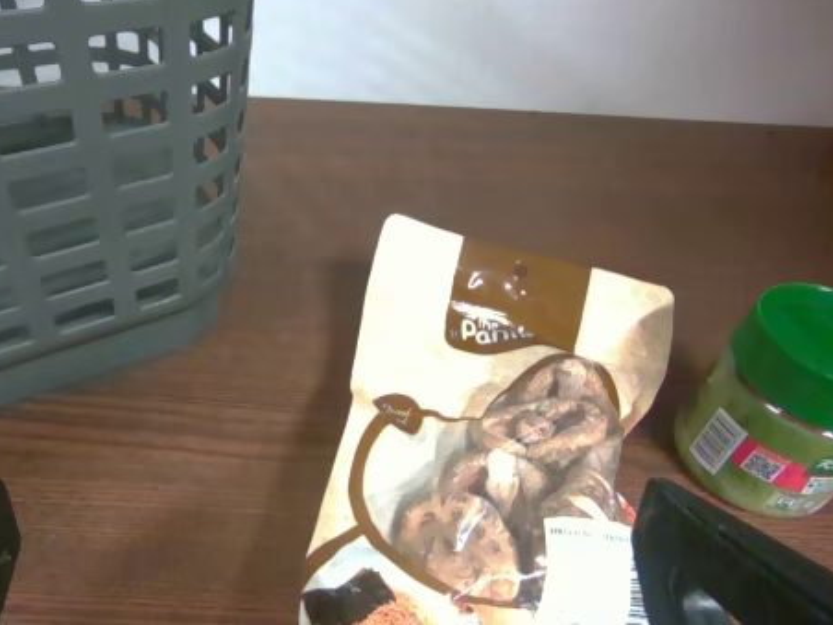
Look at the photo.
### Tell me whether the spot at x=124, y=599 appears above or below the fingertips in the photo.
below

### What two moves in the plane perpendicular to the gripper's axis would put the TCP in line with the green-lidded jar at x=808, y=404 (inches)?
7.1 to the right, 2.4 down

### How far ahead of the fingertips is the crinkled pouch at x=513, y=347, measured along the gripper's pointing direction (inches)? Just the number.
7.4

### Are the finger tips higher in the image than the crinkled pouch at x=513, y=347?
no

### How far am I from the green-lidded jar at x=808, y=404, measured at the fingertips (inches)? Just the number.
8.7

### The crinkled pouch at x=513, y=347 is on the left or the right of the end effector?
right

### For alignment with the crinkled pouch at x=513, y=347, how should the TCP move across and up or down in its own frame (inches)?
3.5 to the right, 3.1 down

